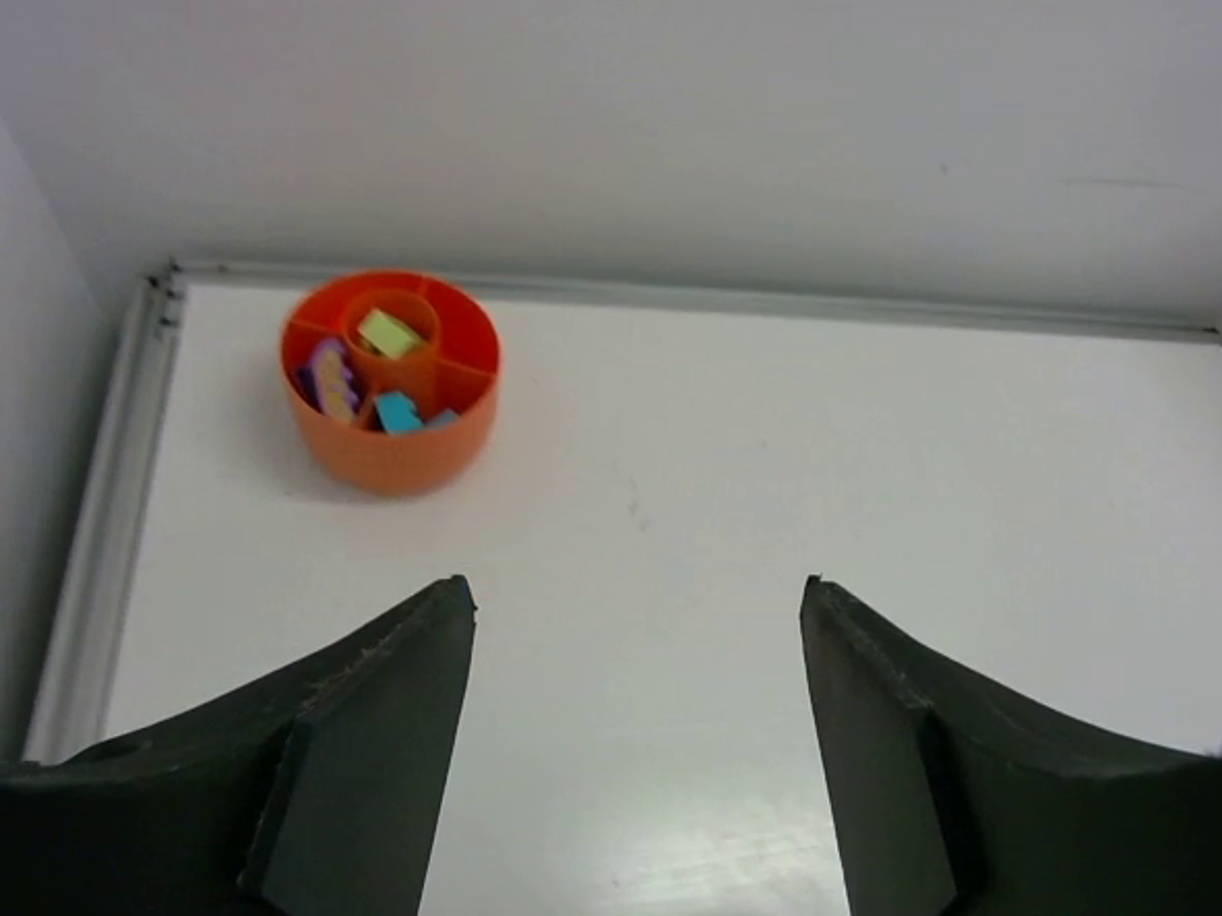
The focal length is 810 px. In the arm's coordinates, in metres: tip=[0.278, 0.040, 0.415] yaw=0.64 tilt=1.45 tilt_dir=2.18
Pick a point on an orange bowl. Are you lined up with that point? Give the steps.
Orange bowl: at (451, 371)
Going straight down, the gripper lands at: (514, 896)
Offset right in the image ≈ -0.078 m
Offset up in the image ≈ 0.315 m
Image right, in the arm's axes = (cos(yaw), sin(yaw)) = (cos(0.64), sin(0.64)) = (0.802, 0.597)
Image up, in the arm's axes = (-sin(yaw), cos(yaw)) = (-0.597, 0.802)
Move = offset right * image right + offset up * image up = -0.078 * (0.802, 0.597) + 0.315 * (-0.597, 0.802) = (-0.251, 0.206) m
Goal = tip + move = (0.278, 0.040) + (-0.251, 0.206) = (0.027, 0.246) m
Distance to move = sqrt((-0.251)^2 + 0.206^2) = 0.325 m
Lined up (within 0.02 m)? 0.325 >= 0.02, so no
